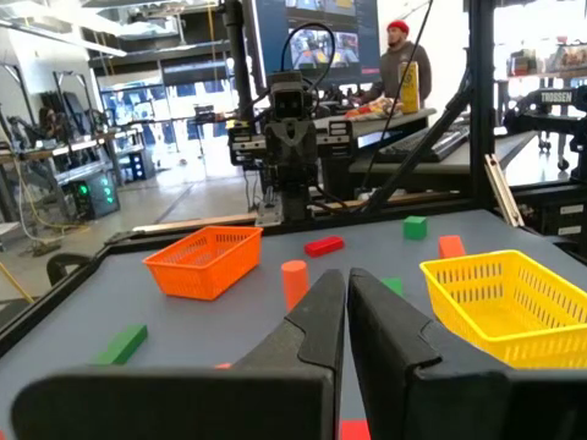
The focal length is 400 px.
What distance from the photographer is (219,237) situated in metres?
0.661

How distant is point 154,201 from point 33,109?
1.663 m

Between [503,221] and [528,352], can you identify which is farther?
[503,221]

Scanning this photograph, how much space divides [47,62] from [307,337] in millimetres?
5500

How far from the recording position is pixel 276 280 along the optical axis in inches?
22.40

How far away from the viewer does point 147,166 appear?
483.9 centimetres

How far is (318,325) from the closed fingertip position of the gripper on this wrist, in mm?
38

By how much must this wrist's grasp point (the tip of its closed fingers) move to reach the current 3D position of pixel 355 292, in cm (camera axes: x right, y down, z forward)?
(0.0, -0.4, -1.9)

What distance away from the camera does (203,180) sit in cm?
484.3

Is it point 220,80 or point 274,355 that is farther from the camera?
point 220,80

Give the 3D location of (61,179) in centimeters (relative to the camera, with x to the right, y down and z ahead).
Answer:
(-239.8, -42.3, 416.5)

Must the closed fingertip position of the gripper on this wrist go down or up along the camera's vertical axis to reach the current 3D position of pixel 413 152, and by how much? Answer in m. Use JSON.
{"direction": "up", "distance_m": 0.145}

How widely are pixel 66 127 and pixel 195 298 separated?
4424 millimetres

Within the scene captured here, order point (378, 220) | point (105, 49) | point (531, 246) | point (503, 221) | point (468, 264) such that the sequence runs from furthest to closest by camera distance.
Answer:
1. point (105, 49)
2. point (378, 220)
3. point (503, 221)
4. point (531, 246)
5. point (468, 264)

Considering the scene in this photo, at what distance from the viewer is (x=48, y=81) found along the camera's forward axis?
177.05 inches

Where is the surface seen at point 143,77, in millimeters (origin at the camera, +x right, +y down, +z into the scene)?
(-1738, -1656, 4664)

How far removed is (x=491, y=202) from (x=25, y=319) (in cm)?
77.8

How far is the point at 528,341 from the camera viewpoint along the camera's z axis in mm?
294

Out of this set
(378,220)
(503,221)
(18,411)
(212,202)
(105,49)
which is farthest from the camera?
(105,49)

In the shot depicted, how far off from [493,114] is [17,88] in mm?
5006

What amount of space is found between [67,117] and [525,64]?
4.610 metres

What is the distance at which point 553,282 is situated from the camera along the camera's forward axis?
36.2 centimetres

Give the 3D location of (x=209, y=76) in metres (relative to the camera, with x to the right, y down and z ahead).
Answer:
(-0.970, -1.670, 4.650)

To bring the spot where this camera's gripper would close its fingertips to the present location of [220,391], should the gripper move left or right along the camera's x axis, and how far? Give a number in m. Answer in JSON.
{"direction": "left", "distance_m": 0.020}

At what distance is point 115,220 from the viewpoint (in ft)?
12.667

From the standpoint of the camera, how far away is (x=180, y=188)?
460.8 cm

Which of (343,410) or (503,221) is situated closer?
(343,410)
